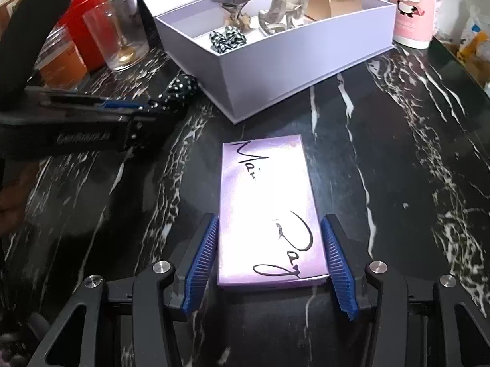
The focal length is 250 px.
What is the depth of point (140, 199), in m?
0.153
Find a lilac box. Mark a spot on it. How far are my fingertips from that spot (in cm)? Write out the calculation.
Where the fingertips would meet: at (272, 221), depth ≈ 12.9 cm
Lilac box: at (269, 244), depth ≈ 10.7 cm
Ahead = object depth - fingertip depth = 10.7 - 12.9 = -2.2 cm
Right of the fingertips ≈ -0.1 cm
Down from the fingertips ≈ 0.5 cm
Total distance = sqrt(ahead^2 + right^2 + down^2) = sqrt((-2.2)^2 + (-0.1)^2 + 0.5^2) = 2.3 cm
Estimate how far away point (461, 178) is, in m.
0.133
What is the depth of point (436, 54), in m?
0.249
